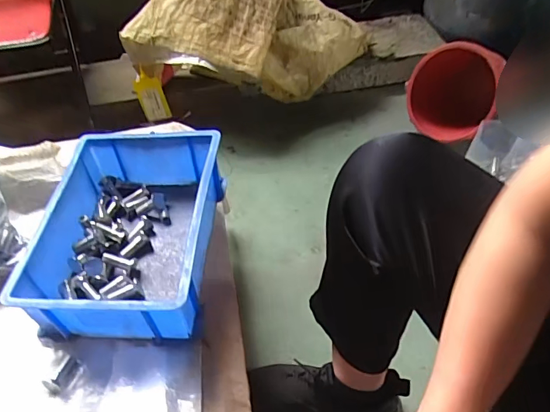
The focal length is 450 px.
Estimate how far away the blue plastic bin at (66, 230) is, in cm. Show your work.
Endpoints: (3, 288), (201, 288)
Physical size ≈ 21.0 cm
Size in pixels = 201 - 3 = 198 px
Distance = focal length * physical size / size in pixels = 450 * 21.0 / 198 = 47.7 cm
